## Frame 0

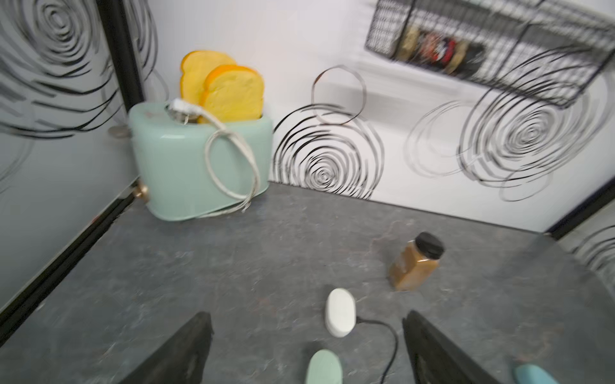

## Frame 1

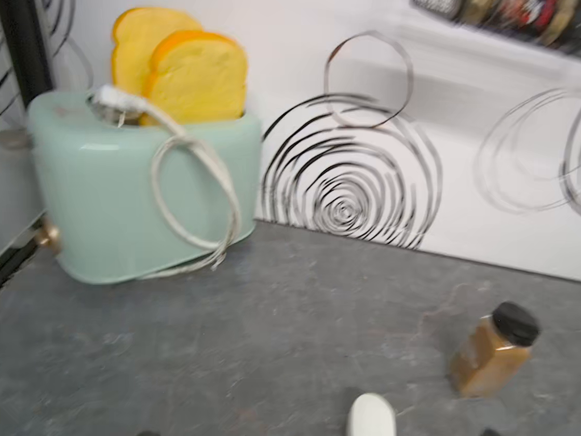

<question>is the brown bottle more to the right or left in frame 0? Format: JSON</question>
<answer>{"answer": "right"}</answer>
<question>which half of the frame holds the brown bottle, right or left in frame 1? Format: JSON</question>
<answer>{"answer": "right"}</answer>
